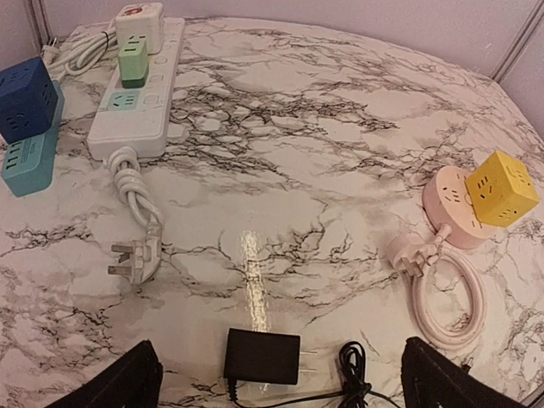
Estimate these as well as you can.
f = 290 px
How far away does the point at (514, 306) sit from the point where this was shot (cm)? 24.5cm.
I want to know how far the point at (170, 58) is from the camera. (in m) 0.330m.
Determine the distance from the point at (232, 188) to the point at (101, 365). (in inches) 7.5in.
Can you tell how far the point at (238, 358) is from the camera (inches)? 6.6in.
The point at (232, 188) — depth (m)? 0.270m.
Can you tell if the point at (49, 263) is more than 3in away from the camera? Yes.
